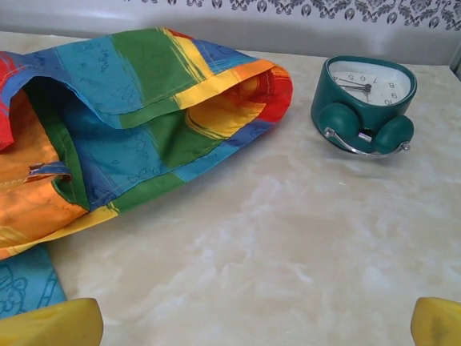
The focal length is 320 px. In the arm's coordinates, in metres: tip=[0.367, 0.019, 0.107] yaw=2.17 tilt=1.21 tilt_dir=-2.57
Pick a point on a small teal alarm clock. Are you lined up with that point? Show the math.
Small teal alarm clock: at (370, 102)
Going straight down, the gripper lands: below the picture
Gap right in the picture ≈ 0.101 m
Gap up in the picture ≈ 0.202 m
Picture right, in the arm's axes = (cos(yaw), sin(yaw)) = (cos(2.17), sin(2.17)) = (-0.564, 0.826)
Picture up, in the arm's axes = (-sin(yaw), cos(yaw)) = (-0.826, -0.564)
Move = gap right * picture right + gap up * picture up = 0.101 * (-0.564, 0.826) + 0.202 * (-0.826, -0.564) = (-0.224, -0.031) m
Target = tip + move = (0.367, 0.019) + (-0.224, -0.031) = (0.143, -0.012) m
Distance to move = sqrt((-0.224)^2 + (-0.031)^2) = 0.226 m
Lined up (within 0.02 m)? 0.226 >= 0.02, so no
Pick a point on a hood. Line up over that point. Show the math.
Hood: at (144, 104)
Going straight down, the gripper lands: below the picture
Gap right in the picture ≈ -0.096 m
Gap up in the picture ≈ 0.216 m
Picture right, in the arm's axes = (cos(yaw), sin(yaw)) = (cos(2.17), sin(2.17)) = (-0.564, 0.826)
Picture up, in the arm's axes = (-sin(yaw), cos(yaw)) = (-0.826, -0.564)
Move = gap right * picture right + gap up * picture up = -0.096 * (-0.564, 0.826) + 0.216 * (-0.826, -0.564) = (-0.124, -0.201) m
Target = tip + move = (0.367, 0.019) + (-0.124, -0.201) = (0.243, -0.182) m
Distance to move = sqrt((-0.124)^2 + (-0.201)^2) = 0.236 m
Lined up to begin with (within 0.02 m)? 0.236 >= 0.02, so no
